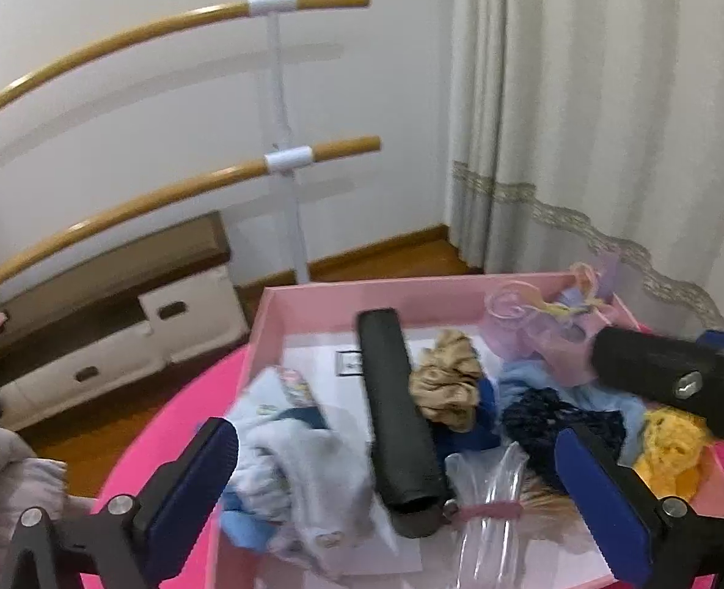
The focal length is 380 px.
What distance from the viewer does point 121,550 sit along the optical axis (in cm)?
4.9

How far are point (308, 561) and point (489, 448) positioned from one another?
0.434 ft

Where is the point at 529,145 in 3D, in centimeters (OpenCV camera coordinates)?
(51.4, -47.0, 104.8)

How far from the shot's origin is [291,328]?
372 millimetres

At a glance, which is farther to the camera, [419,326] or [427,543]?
[419,326]

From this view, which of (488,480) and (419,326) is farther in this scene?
(419,326)

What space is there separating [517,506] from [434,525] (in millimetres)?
52

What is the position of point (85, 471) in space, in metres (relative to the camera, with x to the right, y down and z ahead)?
(-0.926, 0.565, 0.915)

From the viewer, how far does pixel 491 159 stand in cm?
122.3

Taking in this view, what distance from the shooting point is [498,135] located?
45.91 inches

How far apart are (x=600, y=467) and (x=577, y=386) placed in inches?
8.20

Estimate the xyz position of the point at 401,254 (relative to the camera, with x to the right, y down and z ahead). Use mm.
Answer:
(166, -170, 1623)

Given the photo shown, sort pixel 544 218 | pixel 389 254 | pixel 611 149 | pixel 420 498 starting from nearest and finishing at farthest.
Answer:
1. pixel 420 498
2. pixel 611 149
3. pixel 544 218
4. pixel 389 254

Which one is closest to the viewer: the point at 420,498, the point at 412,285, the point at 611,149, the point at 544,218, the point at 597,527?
the point at 597,527

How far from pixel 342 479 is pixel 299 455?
28 millimetres

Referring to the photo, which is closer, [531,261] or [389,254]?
[531,261]

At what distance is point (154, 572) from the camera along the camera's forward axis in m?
0.054

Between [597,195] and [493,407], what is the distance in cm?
90.7

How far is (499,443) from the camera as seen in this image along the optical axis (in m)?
0.224

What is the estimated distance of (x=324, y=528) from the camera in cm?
16.1

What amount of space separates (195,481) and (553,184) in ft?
3.839

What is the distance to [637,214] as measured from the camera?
0.787m

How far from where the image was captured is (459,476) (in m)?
0.209
